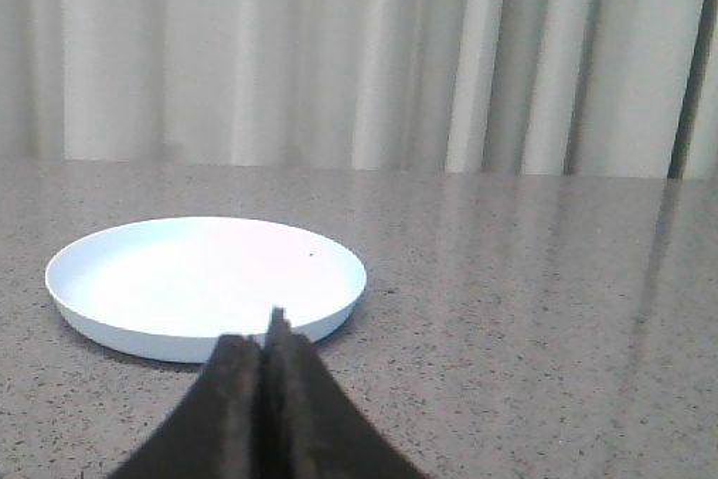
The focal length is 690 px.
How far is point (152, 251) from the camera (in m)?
0.470
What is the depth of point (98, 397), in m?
0.311
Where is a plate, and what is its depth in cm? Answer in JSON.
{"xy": [156, 288], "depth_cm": 42.4}
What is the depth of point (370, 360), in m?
0.350
